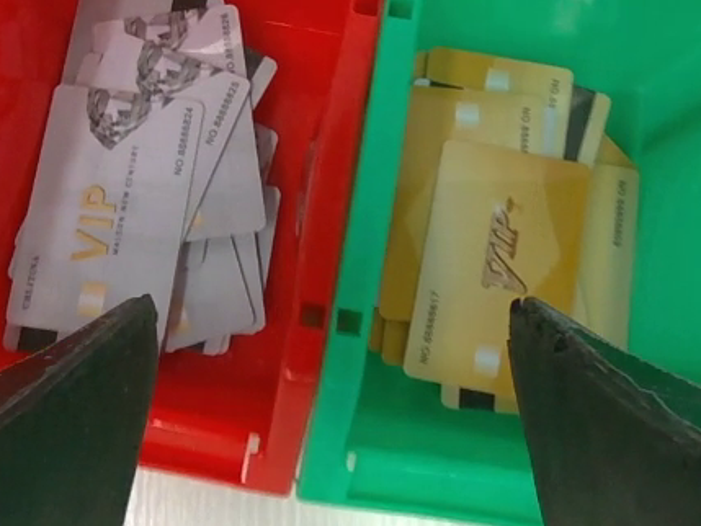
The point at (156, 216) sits 0.244 meters from the camera.
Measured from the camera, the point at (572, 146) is 0.255 meters away.
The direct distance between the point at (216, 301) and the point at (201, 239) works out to 0.022 meters.
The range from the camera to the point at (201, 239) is 0.247 meters.
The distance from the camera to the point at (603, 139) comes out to 0.266 meters.
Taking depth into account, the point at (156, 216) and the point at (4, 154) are 0.052 meters apart.
